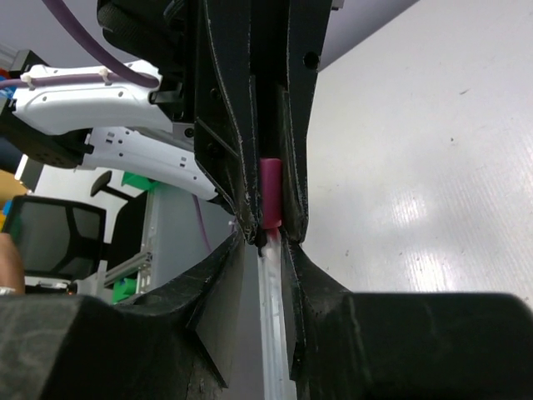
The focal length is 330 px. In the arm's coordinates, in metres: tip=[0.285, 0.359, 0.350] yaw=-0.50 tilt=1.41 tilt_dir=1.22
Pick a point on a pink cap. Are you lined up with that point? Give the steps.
Pink cap: pixel (271, 166)
Where the gripper would land if it went straight down: (261, 239)
Offset right in the picture ≈ 0.021 m
Offset up in the picture ≈ 0.023 m
Picture right, in the arm's axes = (cos(yaw), sin(yaw)) = (cos(-0.50), sin(-0.50)) = (0.878, -0.479)
Picture up, in the arm's axes = (-sin(yaw), cos(yaw)) = (0.479, 0.878)
Move = offset right · picture right + offset up · picture up = 0.021 · (0.878, -0.479) + 0.023 · (0.479, 0.878) = (0.029, 0.010) m
Goal = tip + move = (0.285, 0.359) + (0.029, 0.010) = (0.314, 0.369) m
Distance to move = √(0.029² + 0.010²) = 0.031 m
Lined up (within 0.02 m)? 0.031 ≥ 0.02, so no
